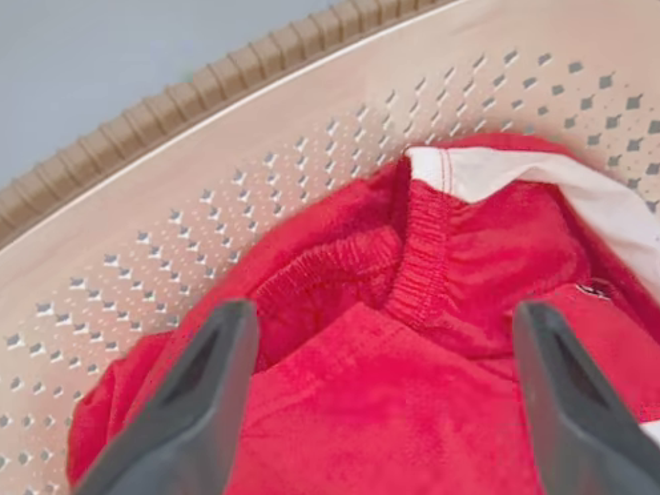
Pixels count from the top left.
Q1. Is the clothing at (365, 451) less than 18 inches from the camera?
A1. Yes

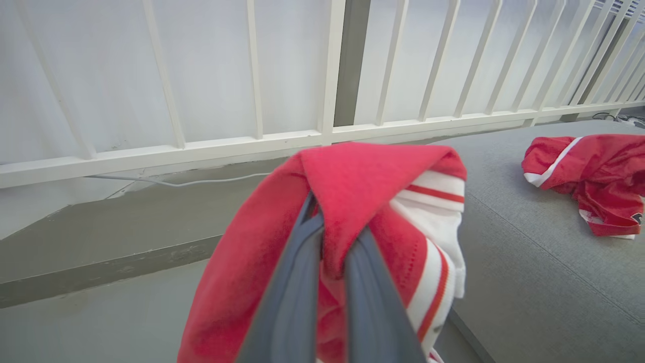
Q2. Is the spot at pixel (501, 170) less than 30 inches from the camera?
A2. Yes

